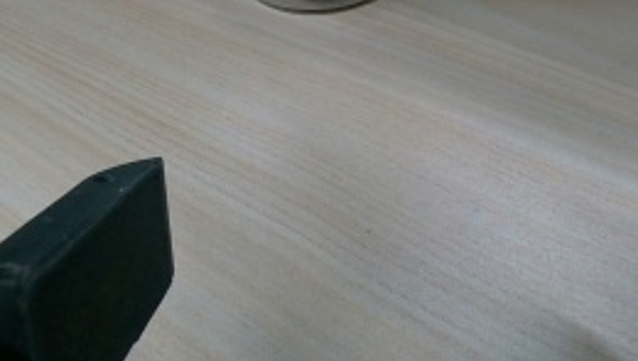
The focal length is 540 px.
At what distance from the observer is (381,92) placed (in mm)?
155

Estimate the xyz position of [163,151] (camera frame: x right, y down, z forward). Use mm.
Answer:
(-43, -9, 154)

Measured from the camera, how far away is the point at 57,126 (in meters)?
0.165

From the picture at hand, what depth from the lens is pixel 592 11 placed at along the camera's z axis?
0.162 m

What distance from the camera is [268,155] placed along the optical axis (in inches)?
5.80

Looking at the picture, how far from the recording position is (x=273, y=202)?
0.454ft

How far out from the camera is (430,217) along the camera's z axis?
0.424 feet

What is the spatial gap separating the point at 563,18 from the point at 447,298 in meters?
0.103

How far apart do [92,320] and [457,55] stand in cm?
12.8

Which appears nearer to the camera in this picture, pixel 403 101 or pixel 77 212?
pixel 77 212

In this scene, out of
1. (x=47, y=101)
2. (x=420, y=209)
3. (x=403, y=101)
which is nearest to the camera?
(x=420, y=209)

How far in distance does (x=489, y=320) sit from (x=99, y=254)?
0.081 metres

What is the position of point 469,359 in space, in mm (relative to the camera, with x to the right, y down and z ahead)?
(31, 37, 110)

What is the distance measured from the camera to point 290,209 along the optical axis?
0.136 m

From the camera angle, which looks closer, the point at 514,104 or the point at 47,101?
the point at 514,104

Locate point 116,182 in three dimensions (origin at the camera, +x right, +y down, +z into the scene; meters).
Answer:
(-0.027, 0.000, 0.075)

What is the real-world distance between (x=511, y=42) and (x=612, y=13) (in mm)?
36

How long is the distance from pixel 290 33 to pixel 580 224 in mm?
107

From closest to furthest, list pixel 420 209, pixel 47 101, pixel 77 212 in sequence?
pixel 77 212 < pixel 420 209 < pixel 47 101

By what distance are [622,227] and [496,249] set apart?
0.030 metres

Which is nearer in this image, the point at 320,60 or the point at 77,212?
the point at 77,212

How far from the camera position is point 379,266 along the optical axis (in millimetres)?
124

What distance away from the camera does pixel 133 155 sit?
0.154 m
